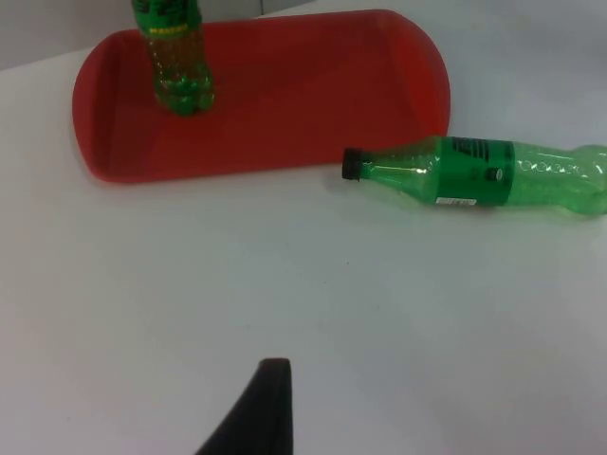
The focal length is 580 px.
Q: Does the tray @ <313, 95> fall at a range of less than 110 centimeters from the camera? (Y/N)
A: Y
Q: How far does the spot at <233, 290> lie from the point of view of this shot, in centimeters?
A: 47.2 centimeters
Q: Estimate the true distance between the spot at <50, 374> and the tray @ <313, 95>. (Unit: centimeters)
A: 37.9 centimeters
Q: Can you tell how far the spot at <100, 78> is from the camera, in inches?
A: 24.0 inches
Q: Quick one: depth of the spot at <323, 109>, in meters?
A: 0.615 meters
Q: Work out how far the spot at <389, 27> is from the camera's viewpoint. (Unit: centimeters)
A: 69.3 centimeters
